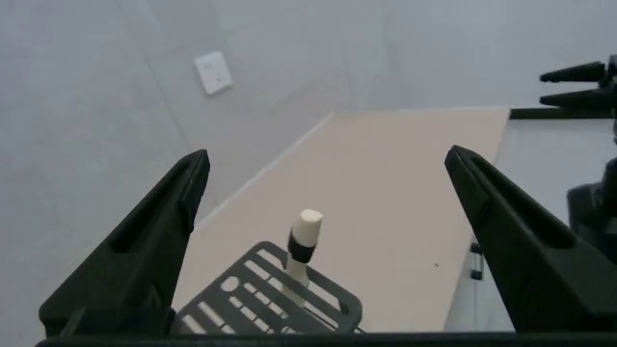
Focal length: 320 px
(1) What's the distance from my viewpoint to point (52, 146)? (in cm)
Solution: 55.0
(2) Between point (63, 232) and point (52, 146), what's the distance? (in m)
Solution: 0.156
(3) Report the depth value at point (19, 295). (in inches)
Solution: 20.5
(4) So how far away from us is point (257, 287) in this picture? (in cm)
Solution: 27.3
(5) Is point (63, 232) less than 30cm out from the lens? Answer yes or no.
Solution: No
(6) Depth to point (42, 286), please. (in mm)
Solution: 545
